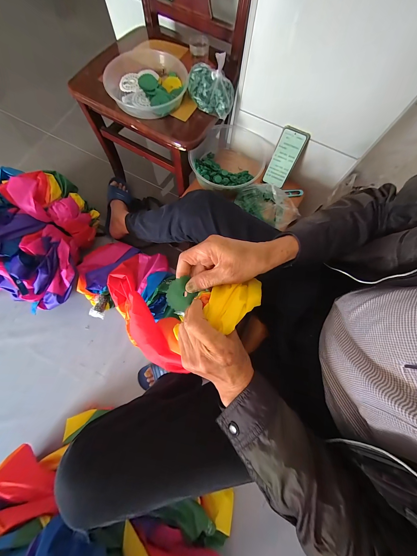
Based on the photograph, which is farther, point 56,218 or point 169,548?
point 56,218

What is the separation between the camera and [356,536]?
22.4 centimetres

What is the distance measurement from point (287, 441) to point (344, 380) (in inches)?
4.52

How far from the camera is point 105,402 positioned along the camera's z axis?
2.414 feet

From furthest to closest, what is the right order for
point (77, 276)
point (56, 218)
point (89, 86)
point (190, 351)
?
point (77, 276)
point (56, 218)
point (89, 86)
point (190, 351)

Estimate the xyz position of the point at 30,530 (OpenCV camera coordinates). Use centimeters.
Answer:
(-44.2, 62.8, 50.5)

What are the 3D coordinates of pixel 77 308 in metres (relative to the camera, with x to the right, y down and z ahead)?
(-0.522, 0.122, 0.813)

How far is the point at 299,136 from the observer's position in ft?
1.94

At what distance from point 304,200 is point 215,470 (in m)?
0.86

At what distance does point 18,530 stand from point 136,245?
879 millimetres

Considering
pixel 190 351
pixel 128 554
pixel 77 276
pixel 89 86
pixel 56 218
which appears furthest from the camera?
pixel 77 276

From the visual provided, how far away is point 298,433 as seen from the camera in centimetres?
26.4

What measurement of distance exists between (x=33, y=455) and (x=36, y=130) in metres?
1.41

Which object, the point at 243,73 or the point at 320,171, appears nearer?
the point at 243,73

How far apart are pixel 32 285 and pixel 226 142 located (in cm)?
80.4

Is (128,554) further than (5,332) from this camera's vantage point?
No

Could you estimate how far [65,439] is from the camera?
0.65 metres

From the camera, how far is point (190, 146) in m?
0.56

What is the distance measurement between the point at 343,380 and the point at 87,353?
2.777ft

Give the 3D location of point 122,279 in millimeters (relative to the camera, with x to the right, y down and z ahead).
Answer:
(-332, 8, 792)

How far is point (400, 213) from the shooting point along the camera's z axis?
28.4 centimetres

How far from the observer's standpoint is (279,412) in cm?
27.1

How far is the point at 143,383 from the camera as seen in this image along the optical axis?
76.1 cm
